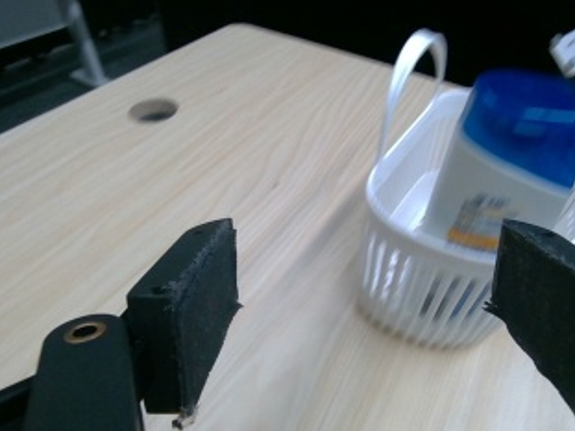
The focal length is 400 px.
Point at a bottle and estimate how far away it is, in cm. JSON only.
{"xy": [509, 169], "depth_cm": 16.1}
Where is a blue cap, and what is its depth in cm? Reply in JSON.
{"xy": [527, 111], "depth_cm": 14.7}
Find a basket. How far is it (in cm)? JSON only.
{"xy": [424, 295], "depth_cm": 21.5}
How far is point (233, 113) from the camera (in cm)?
42.7
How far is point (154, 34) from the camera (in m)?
2.019
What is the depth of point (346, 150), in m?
0.396
